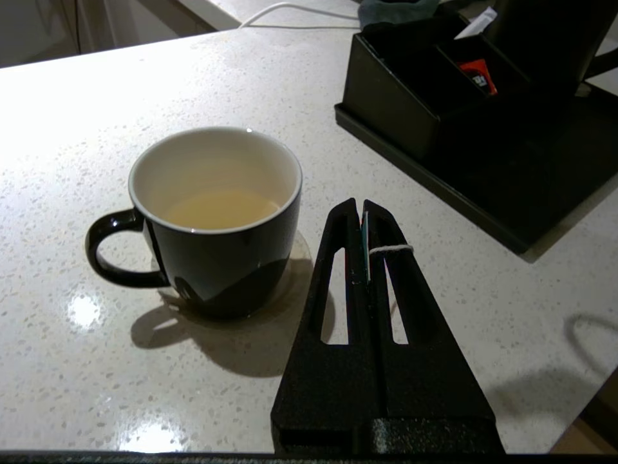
Question: Can you measure the surface at (94,421) to the cup at (214,220) (meters)?
Answer: It comes to 0.126 m.

Question: Can you measure the surface at (323,32) to the counter at (40,96) (meters)?
Answer: It comes to 0.392 m.

Question: Can you measure the surface at (65,154) to the surface at (23,443) (meters)?
Answer: It comes to 0.251 m.

Question: Can you measure the surface at (170,374) to the surface at (428,152) (meters)?
Answer: It comes to 0.271 m.

